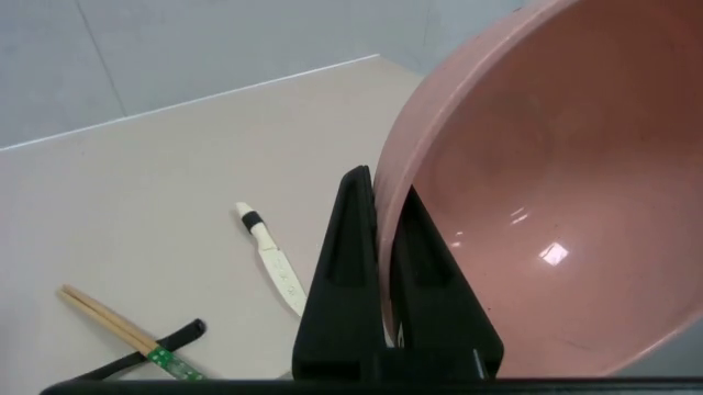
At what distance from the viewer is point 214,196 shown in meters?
0.531

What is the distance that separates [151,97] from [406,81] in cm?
55.9

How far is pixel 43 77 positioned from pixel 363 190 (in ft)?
2.384

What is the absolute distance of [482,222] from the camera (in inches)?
6.23

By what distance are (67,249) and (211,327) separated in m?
0.232

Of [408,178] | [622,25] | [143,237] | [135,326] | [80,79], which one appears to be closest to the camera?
[408,178]

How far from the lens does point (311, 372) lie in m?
0.065

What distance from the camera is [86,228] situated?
0.477 m

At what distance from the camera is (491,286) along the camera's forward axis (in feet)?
0.516

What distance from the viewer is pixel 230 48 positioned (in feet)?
2.419

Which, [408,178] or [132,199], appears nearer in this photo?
[408,178]

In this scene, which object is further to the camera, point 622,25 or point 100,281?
point 100,281

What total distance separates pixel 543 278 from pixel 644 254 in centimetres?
4.0

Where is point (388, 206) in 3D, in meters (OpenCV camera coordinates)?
(0.010, 0.001, 0.089)

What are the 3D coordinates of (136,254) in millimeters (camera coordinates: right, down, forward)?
(-264, 63, 447)

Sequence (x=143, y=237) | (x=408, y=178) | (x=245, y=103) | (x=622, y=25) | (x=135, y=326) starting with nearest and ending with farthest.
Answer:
1. (x=408, y=178)
2. (x=622, y=25)
3. (x=135, y=326)
4. (x=143, y=237)
5. (x=245, y=103)

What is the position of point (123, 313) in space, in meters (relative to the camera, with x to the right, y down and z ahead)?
(-0.242, 0.117, 0.385)

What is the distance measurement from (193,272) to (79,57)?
455 millimetres

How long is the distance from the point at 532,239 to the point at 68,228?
553 millimetres

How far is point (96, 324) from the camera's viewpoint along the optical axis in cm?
37.5

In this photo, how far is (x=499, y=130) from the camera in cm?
14.2

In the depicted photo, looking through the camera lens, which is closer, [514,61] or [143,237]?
[514,61]

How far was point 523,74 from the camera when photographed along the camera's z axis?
0.126m
